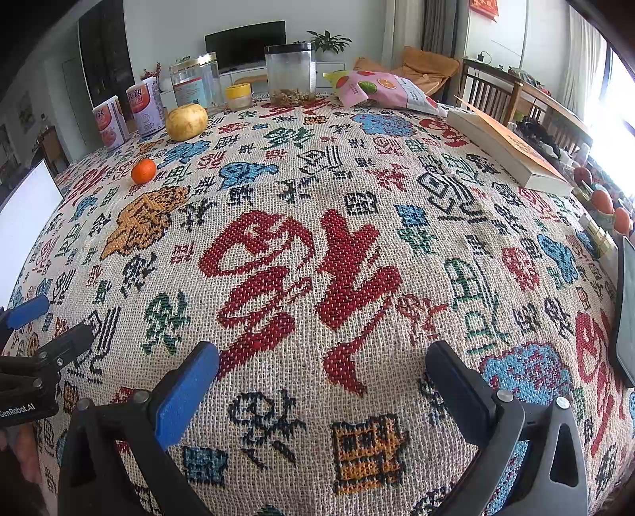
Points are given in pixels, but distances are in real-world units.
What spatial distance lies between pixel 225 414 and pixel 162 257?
0.12 m

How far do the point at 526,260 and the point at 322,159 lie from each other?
203 mm

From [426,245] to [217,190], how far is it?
17.3 centimetres

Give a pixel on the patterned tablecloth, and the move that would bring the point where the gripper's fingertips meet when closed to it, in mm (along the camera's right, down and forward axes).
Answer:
[318,258], offset (-3, -45, 15)

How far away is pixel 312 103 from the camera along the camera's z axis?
0.34 m

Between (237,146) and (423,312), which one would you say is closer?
(423,312)

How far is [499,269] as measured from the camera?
138 mm

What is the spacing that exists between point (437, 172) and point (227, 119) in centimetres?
32.8

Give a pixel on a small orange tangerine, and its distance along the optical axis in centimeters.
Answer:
(143, 171), 20.3 centimeters

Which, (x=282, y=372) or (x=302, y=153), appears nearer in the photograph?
(x=282, y=372)

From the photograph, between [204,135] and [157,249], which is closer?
[157,249]

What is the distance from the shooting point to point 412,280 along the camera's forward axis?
0.440 ft

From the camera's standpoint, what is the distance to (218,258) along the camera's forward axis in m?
0.15

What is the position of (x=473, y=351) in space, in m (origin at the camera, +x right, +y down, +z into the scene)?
(0.081, 0.041, 0.106)

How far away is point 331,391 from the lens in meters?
0.10

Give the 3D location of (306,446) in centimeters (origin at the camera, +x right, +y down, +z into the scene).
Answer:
(-0.6, 7.4, 8.5)

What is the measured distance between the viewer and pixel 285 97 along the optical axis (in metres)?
0.33

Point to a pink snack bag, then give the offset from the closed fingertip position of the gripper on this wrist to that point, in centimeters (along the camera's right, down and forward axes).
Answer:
[387,93], offset (10.4, -32.1, 17.3)

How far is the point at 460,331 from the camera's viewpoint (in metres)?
0.11

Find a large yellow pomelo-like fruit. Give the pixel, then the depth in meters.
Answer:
(185, 122), 0.252 meters

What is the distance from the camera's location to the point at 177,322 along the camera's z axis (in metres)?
0.12

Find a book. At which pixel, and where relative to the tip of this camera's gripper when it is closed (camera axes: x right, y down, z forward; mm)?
[508,149], offset (240, -196, 86)
